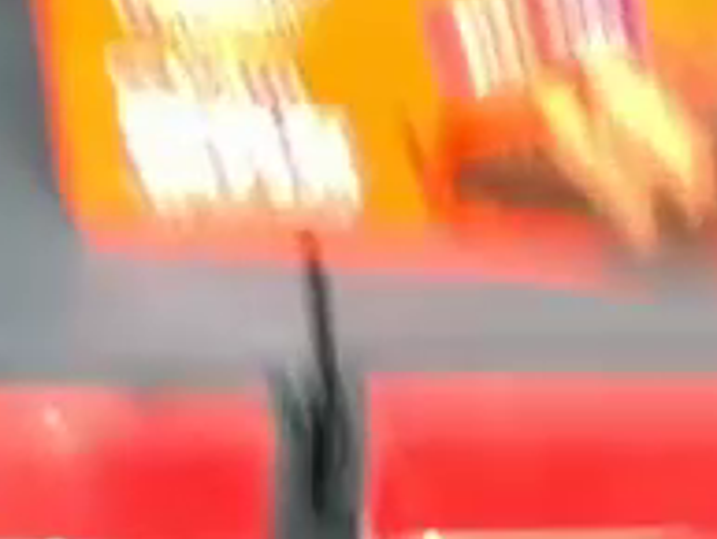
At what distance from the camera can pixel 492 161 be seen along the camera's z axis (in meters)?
0.256

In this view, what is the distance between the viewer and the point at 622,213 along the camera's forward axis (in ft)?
0.875

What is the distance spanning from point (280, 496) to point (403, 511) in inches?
1.03

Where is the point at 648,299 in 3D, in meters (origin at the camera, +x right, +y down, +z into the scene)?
(0.062, 0.007, 0.270)

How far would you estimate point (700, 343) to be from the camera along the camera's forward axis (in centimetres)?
26.4

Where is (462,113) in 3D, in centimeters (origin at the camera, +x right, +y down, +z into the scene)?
(2.0, -3.1, 24.7)

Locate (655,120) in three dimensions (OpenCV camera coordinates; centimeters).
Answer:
(5.8, -2.9, 24.8)

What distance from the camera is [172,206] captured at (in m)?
0.266

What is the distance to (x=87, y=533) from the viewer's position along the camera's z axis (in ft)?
0.835

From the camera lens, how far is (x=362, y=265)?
0.271 meters

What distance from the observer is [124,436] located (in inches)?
9.63

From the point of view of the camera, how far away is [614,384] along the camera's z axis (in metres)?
0.256

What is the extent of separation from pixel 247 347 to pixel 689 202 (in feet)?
0.321

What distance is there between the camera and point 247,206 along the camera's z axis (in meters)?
0.266

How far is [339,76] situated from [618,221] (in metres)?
0.070

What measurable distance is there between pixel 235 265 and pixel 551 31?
0.276 ft
